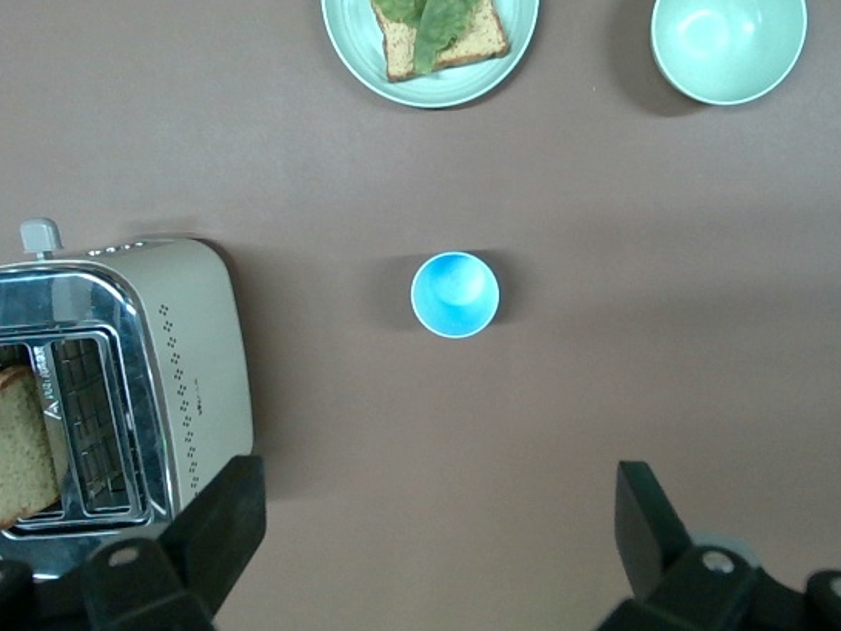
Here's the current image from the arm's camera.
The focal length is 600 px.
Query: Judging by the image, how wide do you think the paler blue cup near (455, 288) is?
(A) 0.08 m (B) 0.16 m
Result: (A)
